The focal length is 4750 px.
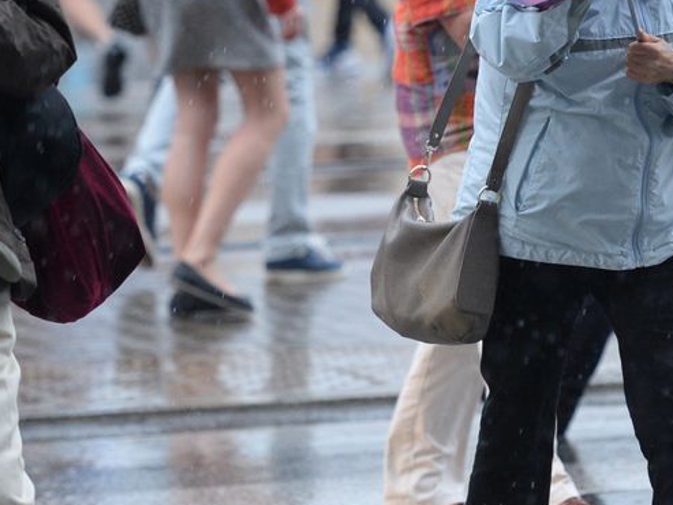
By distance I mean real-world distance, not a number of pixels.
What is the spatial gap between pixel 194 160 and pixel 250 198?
186 inches

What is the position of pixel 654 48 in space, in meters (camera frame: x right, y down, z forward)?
(0.56, -0.36, 8.30)

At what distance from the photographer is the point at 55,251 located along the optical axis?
27.2 feet

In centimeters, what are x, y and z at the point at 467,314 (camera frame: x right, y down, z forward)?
(24, 11, 855)

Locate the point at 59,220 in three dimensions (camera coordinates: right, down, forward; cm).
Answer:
(-48, -6, 830)

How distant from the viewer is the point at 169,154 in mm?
15819

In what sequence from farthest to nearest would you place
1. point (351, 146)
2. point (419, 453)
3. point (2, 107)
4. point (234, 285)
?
point (351, 146)
point (234, 285)
point (419, 453)
point (2, 107)

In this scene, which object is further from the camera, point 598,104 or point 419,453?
point 419,453

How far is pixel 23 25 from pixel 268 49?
757 cm

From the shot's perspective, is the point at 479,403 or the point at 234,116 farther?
the point at 234,116

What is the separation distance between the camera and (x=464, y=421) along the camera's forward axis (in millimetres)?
11138

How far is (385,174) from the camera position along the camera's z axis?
69.1ft

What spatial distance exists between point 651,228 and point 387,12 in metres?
19.9

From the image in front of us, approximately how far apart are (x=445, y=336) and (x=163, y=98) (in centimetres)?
848

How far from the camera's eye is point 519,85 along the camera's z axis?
28.4 ft

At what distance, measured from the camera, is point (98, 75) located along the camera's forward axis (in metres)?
25.8

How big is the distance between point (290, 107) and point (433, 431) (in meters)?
5.42

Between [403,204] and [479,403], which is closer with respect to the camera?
[403,204]

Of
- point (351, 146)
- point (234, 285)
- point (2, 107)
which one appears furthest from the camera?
point (351, 146)

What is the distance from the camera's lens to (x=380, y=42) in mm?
29616

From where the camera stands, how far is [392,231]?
9003 mm

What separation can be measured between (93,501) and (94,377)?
2328 millimetres

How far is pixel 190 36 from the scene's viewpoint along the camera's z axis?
15224 mm
